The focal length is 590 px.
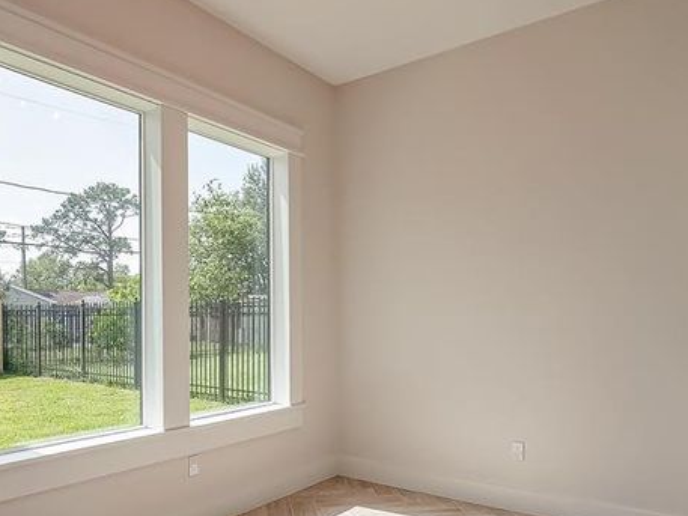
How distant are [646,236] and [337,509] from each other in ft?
8.20

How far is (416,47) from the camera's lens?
4221 millimetres

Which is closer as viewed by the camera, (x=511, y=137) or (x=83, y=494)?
(x=83, y=494)

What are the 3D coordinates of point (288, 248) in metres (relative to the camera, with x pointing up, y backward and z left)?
(0.04, -4.31, 0.41)

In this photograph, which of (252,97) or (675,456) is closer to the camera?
(675,456)

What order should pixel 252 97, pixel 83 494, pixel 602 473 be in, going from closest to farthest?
pixel 83 494
pixel 602 473
pixel 252 97

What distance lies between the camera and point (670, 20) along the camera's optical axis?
3414 mm

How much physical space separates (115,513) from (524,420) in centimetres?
248

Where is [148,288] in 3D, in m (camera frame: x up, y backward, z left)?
(-0.19, -3.35, 1.11)

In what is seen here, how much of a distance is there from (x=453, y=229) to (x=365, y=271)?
803 millimetres

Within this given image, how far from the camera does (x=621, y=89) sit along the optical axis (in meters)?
3.55

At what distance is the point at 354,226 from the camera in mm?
4677

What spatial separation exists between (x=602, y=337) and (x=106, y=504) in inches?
114

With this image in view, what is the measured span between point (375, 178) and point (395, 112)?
1.62ft

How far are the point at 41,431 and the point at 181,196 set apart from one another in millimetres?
1475

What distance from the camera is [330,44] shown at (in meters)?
4.18

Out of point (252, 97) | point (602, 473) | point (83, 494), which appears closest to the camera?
point (83, 494)

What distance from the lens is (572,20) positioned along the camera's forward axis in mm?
3751

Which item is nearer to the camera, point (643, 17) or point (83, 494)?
point (83, 494)

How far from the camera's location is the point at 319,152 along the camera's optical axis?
15.4 ft

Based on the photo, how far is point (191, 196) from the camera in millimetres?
3762

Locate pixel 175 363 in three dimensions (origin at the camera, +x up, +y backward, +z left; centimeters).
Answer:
(-62, -333, 97)

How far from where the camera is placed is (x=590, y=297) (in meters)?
3.53
